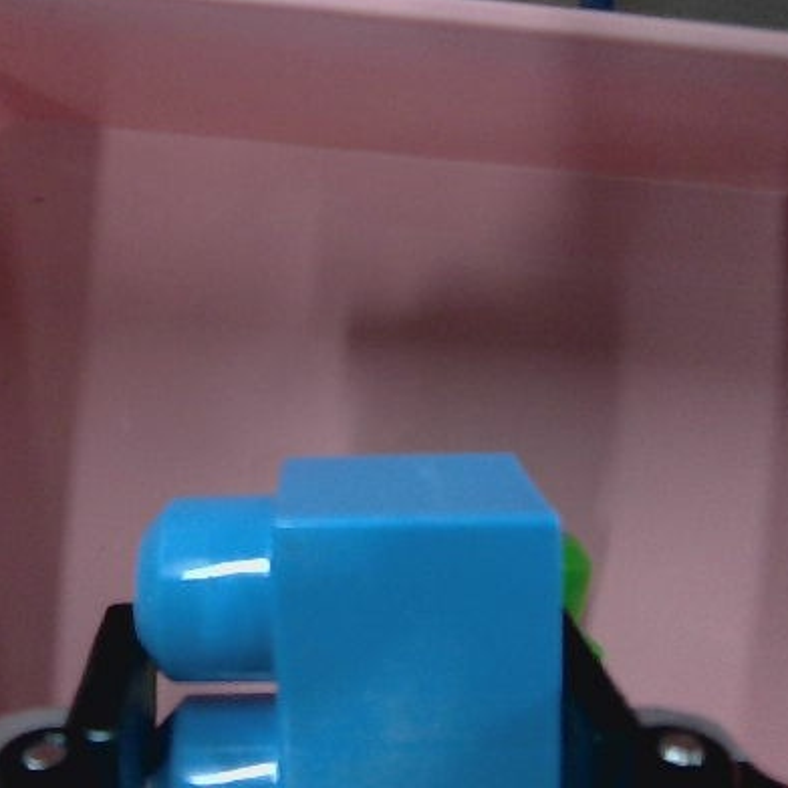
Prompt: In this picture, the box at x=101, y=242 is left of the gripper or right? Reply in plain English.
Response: Aligning the TCP with the box at x=101, y=242 requires a shift to the left.

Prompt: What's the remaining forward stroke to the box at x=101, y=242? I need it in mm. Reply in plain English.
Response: Along where the gripper points, the separation between its tips and the box at x=101, y=242 is 90 millimeters.

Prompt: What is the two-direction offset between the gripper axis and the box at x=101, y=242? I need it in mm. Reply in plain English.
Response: The sideways and vertical offset from the gripper's axis to the box at x=101, y=242 is 58 millimeters left and 65 millimeters up.

